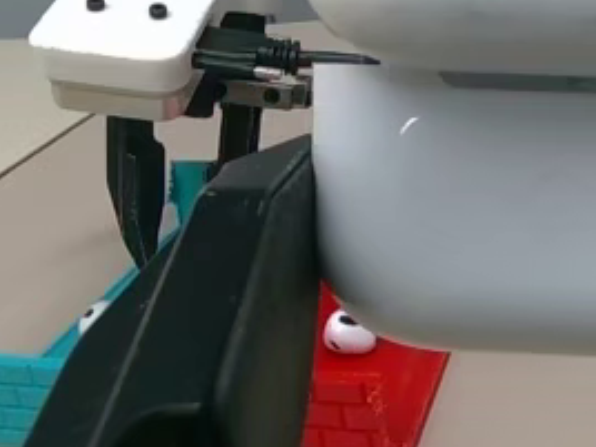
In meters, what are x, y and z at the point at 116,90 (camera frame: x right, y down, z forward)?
(-0.053, -0.040, 0.270)

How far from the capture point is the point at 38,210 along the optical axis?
1.553 feet

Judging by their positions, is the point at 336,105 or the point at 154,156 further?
the point at 154,156

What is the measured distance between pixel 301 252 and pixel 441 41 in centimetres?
2.5

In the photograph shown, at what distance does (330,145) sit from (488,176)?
0.016m

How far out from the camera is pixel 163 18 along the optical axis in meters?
0.271

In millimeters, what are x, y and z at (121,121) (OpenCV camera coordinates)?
(-64, -38, 336)

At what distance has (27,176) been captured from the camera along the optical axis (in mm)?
519

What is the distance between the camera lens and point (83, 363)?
0.228ft

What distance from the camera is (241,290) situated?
0.230ft

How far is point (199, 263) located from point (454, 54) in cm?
2.8

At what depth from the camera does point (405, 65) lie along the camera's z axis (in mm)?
81

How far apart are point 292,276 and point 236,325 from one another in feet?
0.057

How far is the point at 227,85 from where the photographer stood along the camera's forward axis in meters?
0.296

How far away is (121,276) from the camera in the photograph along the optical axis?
380 millimetres

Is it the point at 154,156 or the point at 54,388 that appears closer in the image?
the point at 54,388

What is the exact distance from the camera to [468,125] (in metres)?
0.083

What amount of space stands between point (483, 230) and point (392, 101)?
0.051 feet

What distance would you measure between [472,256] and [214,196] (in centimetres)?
2.5

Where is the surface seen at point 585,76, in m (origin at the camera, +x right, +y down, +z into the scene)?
(0.026, -0.013, 0.076)
